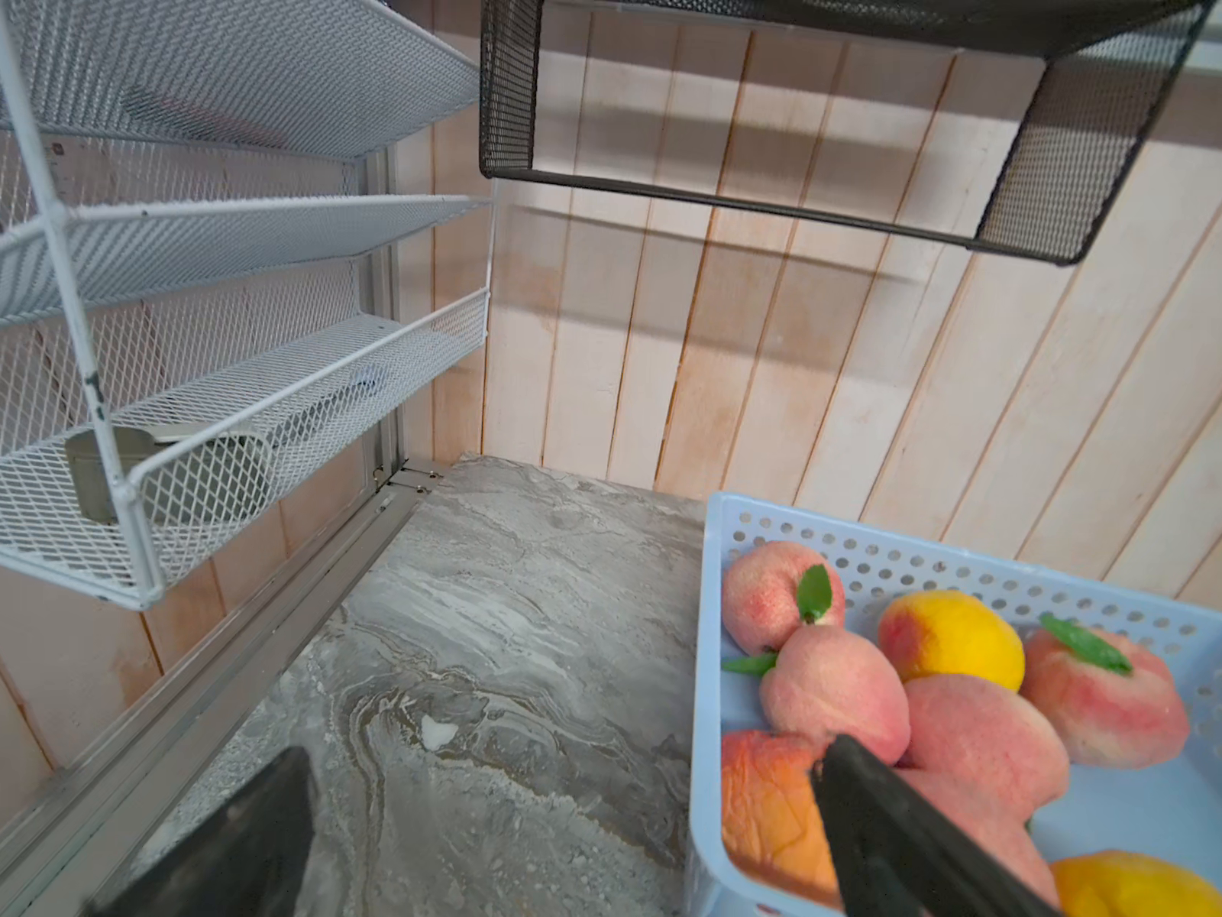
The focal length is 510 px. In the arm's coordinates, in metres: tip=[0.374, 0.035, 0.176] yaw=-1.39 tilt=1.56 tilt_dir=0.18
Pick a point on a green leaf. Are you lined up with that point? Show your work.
Green leaf: at (1094, 651)
Where the gripper would land if lowered vertically: below the image
Error right in the image ≈ 0.308 m
Error up in the image ≈ 0.152 m
Image right, in the arm's axes = (cos(yaw), sin(yaw)) = (cos(-1.39), sin(-1.39)) = (0.180, -0.984)
Image up, in the arm's axes = (-sin(yaw), cos(yaw)) = (0.984, 0.180)
Move = error right · image right + error up · image up = 0.308 · (0.180, -0.984) + 0.152 · (0.984, 0.180) = (0.205, -0.276) m
Goal = tip + move = (0.374, 0.035) + (0.205, -0.276) = (0.579, -0.241) m
Length of the move = √(0.205² + (-0.276)²) = 0.344 m
Lined up (within 0.02 m)? 0.344 ≥ 0.02, so no
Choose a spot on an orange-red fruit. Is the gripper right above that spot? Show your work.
Orange-red fruit: at (758, 600)
Where the gripper would land if lowered vertically: below the image
Error right in the image ≈ 0.126 m
Error up in the image ≈ 0.182 m
Image right, in the arm's axes = (cos(yaw), sin(yaw)) = (cos(-1.39), sin(-1.39)) = (0.180, -0.984)
Image up, in the arm's axes = (-sin(yaw), cos(yaw)) = (0.984, 0.180)
Move = error right · image right + error up · image up = 0.126 · (0.180, -0.984) + 0.182 · (0.984, 0.180) = (0.202, -0.091) m
Goal = tip + move = (0.374, 0.035) + (0.202, -0.091) = (0.576, -0.056) m
Length of the move = √(0.202² + (-0.091)²) = 0.222 m
Lined up (within 0.02 m)? 0.222 ≥ 0.02, so no
